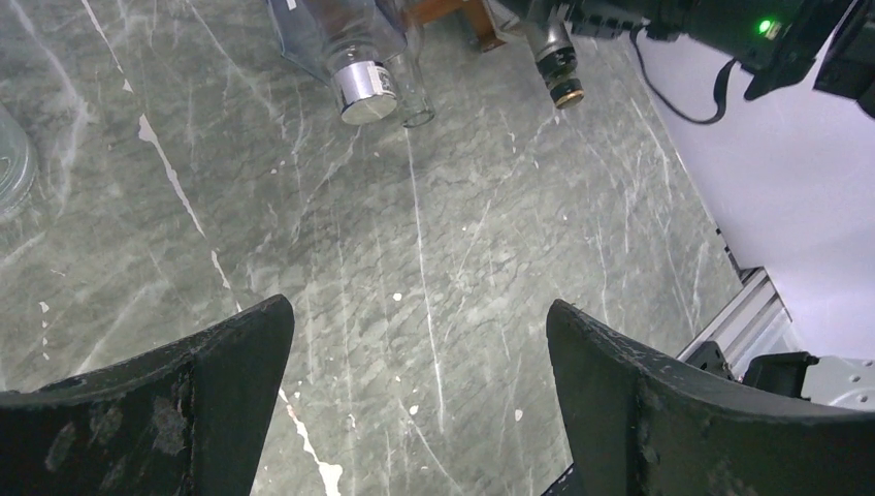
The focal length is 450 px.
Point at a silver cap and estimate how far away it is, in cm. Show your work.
Position in the image: (362, 82)
Endpoints: (358, 62), (373, 121)
Apparent size = sqrt((373 - 358)^2 + (121 - 62)^2) = 61 px
True size ≈ 3.3 cm
Distance = focal length * true size / apparent size = 450 * 3.3 / 61 = 24.3 cm
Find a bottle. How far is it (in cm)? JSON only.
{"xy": [23, 175], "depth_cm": 28.2}
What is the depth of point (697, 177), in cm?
68.0
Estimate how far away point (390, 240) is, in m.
0.40
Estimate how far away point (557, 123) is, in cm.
52.7
